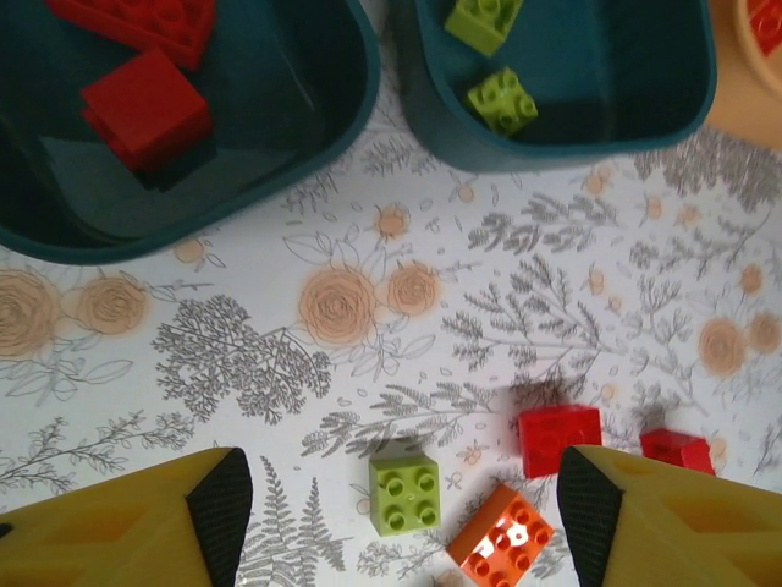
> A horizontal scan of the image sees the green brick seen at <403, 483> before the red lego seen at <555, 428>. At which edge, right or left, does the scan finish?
right
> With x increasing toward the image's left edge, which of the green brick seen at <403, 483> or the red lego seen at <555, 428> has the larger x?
the green brick
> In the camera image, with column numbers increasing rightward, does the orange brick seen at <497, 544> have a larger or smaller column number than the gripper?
larger
